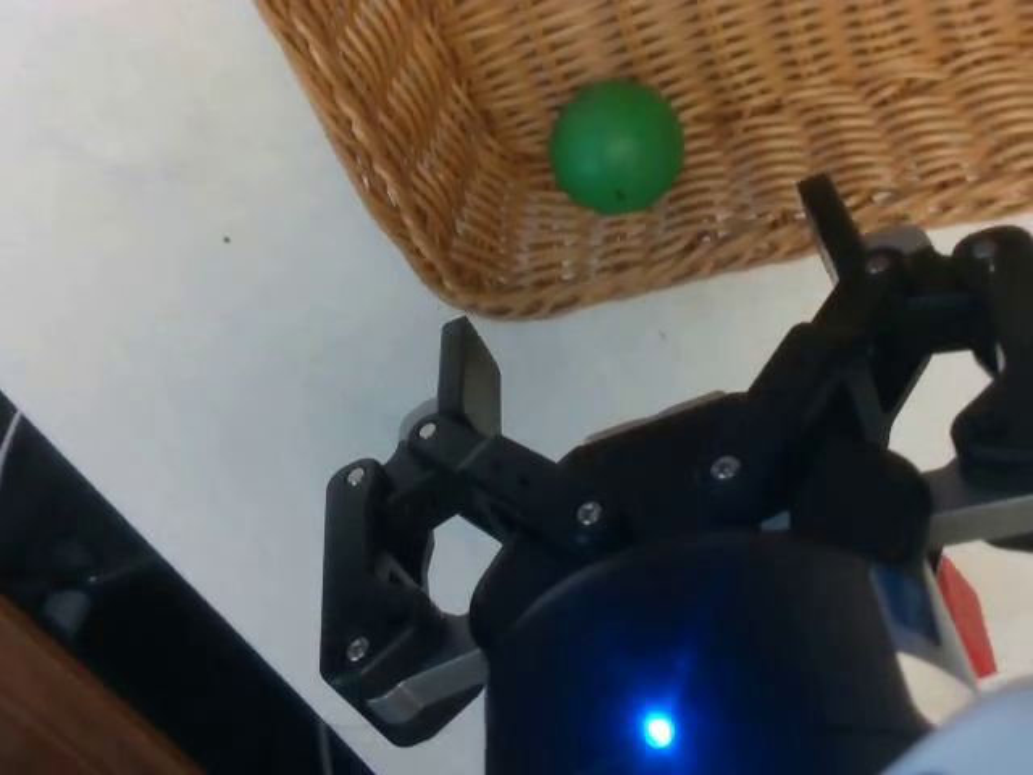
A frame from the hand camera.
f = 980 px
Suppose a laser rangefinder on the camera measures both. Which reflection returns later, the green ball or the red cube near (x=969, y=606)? the red cube
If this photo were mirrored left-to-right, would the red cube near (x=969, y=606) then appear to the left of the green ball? yes
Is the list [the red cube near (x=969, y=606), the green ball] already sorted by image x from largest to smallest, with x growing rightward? yes
